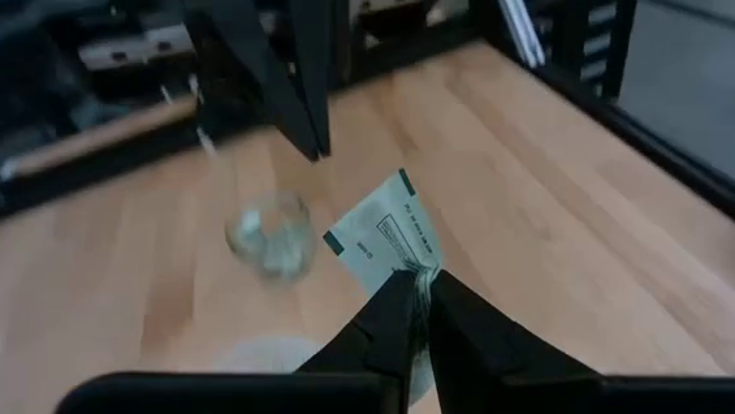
Estimate the real-world distance between the smaller silvery cup located at (271, 233) and the point at (350, 369). (in millimeters) Roughly is fine. Format: JSON Answer: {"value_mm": 308}
i need the depth for the smaller silvery cup located at (271, 233)
(in millimeters) Roughly is fine. Format: JSON Answer: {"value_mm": 358}
am i right that the point at (374, 345) is further from camera than the point at (560, 309)
Format: JSON Answer: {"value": false}
What's the z-distance of the point at (26, 202) from the camera? (in millimeters) Roughly is fine. Format: JSON Answer: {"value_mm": 573}
Could you estimate how far the point at (694, 250) is from the camera? (in millimeters) Roughly is fine. Format: JSON Answer: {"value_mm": 294}
How far is it from the point at (26, 202) over to the point at (560, 309)? (in millimeters) Roughly is fine. Format: JSON Answer: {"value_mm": 659}
Could you figure out which of the point at (446, 285) and the point at (497, 343) is farther away? Format: JSON Answer: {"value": "point at (446, 285)"}
